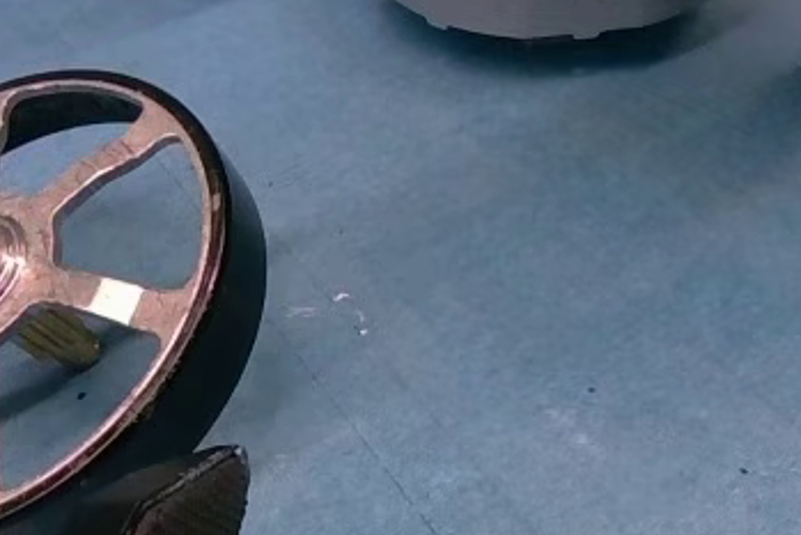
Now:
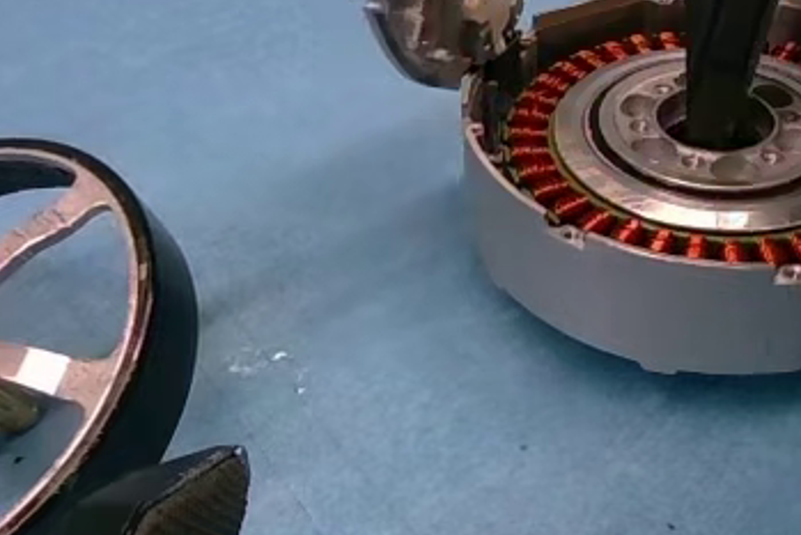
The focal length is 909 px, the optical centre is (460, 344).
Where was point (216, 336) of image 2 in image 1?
[278, 276]
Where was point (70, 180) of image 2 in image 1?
[136, 112]
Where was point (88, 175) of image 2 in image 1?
[155, 107]
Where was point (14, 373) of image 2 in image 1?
[88, 302]
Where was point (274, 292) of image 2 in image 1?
[333, 234]
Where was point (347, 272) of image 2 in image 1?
[407, 214]
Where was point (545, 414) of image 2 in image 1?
[612, 358]
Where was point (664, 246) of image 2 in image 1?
moved
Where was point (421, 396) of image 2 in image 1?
[486, 338]
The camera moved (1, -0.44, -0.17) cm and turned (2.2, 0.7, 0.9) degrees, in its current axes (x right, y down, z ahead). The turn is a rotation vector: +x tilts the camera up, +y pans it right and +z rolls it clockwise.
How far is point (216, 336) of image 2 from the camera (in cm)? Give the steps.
Match in image 1: (278, 276)
Lens distortion: small
Corrected for the turn = (278, 276) rotated by (-2.2, -0.7, -0.9) degrees = (266, 314)
Parallax in x = 266 − 216 = 50 px
Pixels from centre = 266 − 460 = -194 px
Depth = (focal length × move right − pixels from centre × move ahead) ÷ parallax = (909 × 1 − (-194) × (-0.17)) ÷ 50 = (909 − 32.98) ÷ 50 = 876.02 ÷ 50 = 17.5 cm
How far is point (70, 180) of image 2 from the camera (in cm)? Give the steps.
Match in image 1: (136, 112)
Lens distortion: small
Corrected for the turn = (136, 112) rotated by (-2.2, -0.7, -0.9) degrees = (123, 153)
Parallax in x = 123 − 70 = 53 px
Pixels from centre = 123 − 460 = -337 px
Depth = (focal length × move right − pixels from centre × move ahead) ÷ parallax = (909 × 1 − (-337) × (-0.17)) ÷ 53 = (909 − 57.29) ÷ 53 = 851.71 ÷ 53 = 16.1 cm
